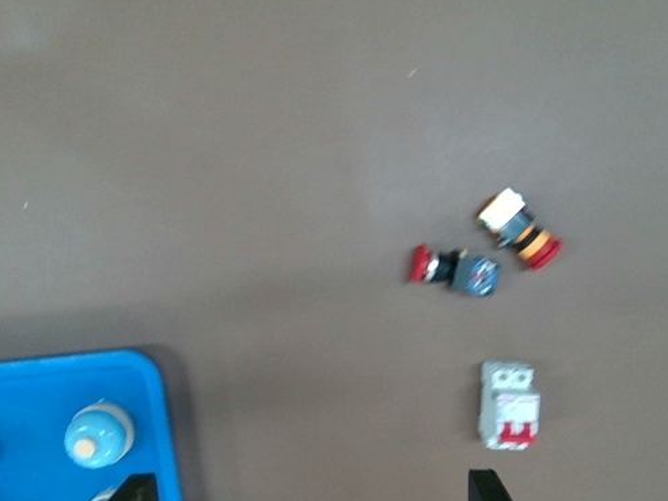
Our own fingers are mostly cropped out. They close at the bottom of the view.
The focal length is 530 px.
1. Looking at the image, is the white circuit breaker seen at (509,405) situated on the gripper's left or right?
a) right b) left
a)
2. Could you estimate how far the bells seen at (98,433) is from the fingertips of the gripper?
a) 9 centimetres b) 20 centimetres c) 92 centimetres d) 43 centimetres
d)
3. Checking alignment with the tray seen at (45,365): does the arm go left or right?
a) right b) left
b)
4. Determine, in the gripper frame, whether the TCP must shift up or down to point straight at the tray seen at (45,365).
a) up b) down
b)
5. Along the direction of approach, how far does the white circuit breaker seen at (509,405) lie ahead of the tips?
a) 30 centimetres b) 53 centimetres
a)
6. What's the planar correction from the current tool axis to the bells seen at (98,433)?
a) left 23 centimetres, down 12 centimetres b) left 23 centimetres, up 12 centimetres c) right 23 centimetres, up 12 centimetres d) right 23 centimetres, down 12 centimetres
a)
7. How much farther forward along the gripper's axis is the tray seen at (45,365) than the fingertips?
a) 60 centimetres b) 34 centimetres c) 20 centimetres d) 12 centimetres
b)
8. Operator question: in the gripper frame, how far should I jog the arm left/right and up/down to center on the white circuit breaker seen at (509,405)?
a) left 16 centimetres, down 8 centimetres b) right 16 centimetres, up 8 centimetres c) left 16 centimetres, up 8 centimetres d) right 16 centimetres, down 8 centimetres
d)
